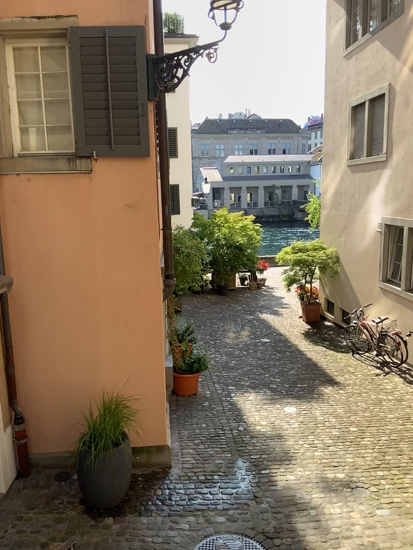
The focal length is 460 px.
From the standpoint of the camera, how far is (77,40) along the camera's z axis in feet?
14.8

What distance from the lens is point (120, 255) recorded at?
4.91m

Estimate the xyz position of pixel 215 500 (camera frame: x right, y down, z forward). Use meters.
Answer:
(0.08, 2.34, 4.70)

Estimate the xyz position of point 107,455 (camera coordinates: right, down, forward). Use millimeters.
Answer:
(-952, 1739, 4371)

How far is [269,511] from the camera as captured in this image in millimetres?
4488

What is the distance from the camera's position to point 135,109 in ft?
15.1

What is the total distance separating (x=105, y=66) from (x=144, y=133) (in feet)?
2.43

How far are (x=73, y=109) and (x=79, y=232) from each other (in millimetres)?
1240

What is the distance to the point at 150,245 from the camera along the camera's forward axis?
4.87 meters

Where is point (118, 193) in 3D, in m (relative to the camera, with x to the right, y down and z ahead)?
(-0.93, -0.84, 4.80)

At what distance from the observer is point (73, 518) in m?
4.48

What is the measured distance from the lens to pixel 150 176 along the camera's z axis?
15.6 ft

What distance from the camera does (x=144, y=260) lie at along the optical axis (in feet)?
16.1

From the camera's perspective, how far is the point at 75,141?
4695mm

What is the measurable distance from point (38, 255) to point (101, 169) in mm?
1136
